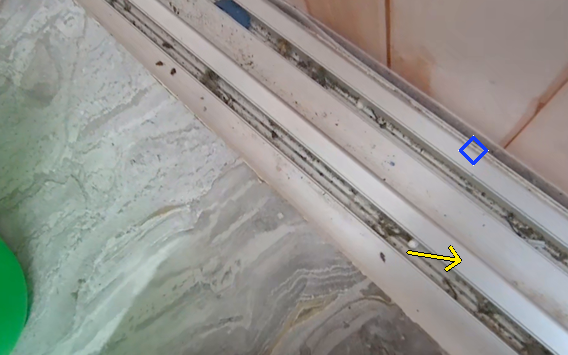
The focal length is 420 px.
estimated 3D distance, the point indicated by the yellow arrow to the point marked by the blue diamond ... 5.7 cm.
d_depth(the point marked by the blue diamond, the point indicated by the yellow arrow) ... 3.0 cm.
